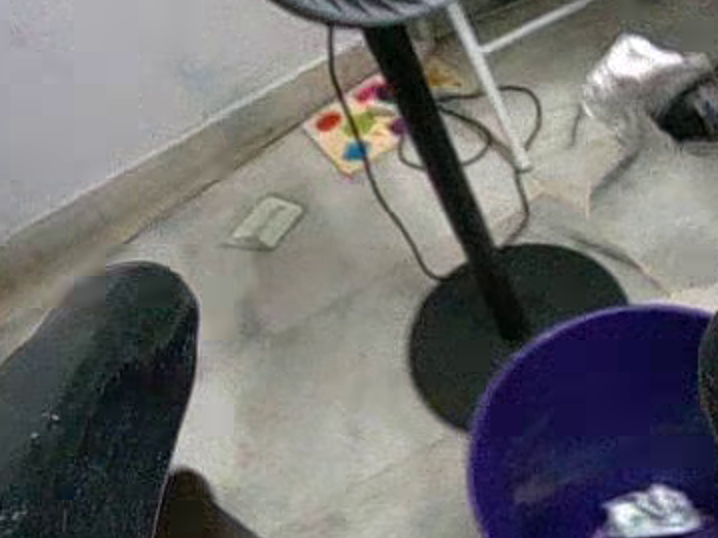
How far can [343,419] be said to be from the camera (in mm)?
1048

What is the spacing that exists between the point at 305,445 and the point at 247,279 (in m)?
0.323

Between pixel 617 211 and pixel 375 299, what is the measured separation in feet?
1.179

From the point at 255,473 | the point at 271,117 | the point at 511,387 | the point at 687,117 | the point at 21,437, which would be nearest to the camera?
the point at 21,437

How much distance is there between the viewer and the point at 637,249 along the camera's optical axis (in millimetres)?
1057

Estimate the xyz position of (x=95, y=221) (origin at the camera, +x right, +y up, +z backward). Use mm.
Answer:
(-463, 83, -1447)

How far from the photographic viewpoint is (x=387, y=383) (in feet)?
3.476

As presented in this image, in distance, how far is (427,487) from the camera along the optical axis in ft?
3.129

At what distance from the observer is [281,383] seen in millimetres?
1118

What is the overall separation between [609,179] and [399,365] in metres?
0.406

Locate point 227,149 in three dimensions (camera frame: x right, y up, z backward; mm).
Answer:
(-235, 213, -1464)

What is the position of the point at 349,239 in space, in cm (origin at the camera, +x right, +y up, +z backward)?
(-1.5, 4.5, -124.6)

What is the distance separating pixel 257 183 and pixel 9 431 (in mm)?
1356

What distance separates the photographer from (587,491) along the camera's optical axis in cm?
81.2

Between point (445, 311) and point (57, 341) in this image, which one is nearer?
point (57, 341)

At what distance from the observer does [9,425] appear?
0.211 feet

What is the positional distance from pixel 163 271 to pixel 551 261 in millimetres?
1012

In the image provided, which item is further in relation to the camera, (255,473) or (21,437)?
(255,473)

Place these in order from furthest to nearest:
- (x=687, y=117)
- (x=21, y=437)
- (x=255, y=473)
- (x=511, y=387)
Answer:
(x=255, y=473)
(x=511, y=387)
(x=687, y=117)
(x=21, y=437)

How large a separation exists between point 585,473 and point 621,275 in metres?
0.330

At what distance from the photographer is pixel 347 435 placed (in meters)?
1.031

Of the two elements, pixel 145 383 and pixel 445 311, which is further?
pixel 445 311

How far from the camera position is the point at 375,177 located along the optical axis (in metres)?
1.316
